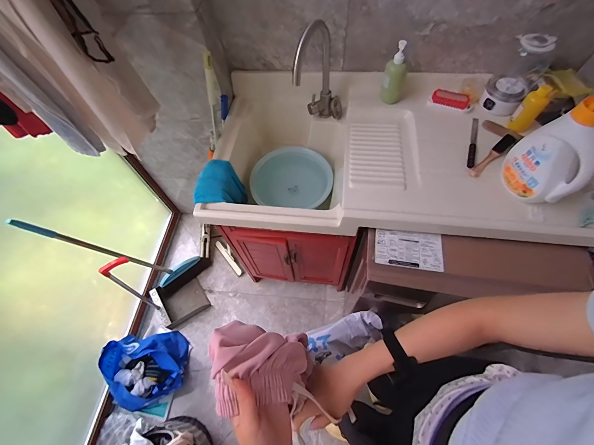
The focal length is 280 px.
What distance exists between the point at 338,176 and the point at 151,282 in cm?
117.0

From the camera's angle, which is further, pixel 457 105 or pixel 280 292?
pixel 280 292

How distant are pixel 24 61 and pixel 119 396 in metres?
1.298

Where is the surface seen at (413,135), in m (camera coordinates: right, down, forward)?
(0.384, -0.287, 0.919)

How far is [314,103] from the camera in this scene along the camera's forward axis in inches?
40.40

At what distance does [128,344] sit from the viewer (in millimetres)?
1400

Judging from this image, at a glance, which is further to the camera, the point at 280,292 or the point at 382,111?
the point at 280,292

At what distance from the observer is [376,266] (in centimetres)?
78.2

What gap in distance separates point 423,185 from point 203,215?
0.682 metres

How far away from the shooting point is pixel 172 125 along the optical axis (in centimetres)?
119.3

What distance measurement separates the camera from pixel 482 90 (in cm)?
93.8

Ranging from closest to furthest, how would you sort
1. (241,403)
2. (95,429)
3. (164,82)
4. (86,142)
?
1. (241,403)
2. (86,142)
3. (164,82)
4. (95,429)

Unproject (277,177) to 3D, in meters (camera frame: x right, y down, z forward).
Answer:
(-0.079, -0.184, 1.127)

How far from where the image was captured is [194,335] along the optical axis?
5.045 feet

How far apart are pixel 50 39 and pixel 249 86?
635 mm

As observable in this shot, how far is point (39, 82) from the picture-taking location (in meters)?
0.592

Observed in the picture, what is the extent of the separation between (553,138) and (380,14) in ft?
1.977

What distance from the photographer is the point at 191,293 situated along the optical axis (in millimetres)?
1642

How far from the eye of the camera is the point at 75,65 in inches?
24.07

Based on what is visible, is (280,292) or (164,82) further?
(280,292)

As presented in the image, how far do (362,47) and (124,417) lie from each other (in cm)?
191.0

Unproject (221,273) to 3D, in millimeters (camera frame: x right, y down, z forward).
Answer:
(-463, 311, 1705)

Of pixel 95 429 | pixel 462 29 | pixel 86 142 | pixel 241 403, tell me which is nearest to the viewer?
pixel 241 403
